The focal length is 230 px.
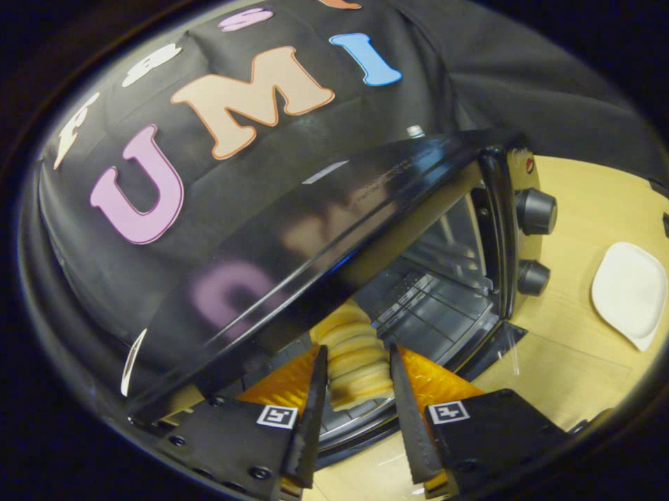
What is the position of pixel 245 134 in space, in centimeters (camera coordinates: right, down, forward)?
(-21.8, -31.6, 44.8)

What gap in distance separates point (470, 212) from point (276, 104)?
556 millimetres

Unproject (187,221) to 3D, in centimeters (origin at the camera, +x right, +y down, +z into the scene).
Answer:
(-36.3, -8.5, 47.5)

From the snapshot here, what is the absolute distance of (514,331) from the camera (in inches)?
6.12

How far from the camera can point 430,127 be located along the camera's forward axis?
62.0 centimetres

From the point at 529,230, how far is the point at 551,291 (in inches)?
6.21

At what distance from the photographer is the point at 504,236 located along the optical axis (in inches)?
4.35

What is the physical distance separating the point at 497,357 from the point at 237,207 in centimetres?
58.0

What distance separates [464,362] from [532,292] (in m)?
0.093

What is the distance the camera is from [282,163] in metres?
0.513

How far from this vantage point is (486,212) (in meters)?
0.111

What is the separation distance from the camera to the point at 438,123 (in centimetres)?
62.5

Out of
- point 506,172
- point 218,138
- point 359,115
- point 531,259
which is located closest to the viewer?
point 506,172

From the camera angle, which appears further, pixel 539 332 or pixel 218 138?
pixel 218 138

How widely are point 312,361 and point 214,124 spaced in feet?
1.904

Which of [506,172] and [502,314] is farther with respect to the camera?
[502,314]

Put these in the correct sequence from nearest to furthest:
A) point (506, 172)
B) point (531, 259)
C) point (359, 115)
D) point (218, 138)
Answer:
point (506, 172)
point (531, 259)
point (218, 138)
point (359, 115)

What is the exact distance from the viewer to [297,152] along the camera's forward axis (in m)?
0.513

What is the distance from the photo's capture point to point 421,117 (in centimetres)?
59.4

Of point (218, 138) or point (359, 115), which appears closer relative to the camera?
point (218, 138)

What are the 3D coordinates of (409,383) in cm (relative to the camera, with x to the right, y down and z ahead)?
(3.3, 7.0, 8.4)

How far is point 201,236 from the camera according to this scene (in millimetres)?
502

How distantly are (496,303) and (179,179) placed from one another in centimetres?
63.5
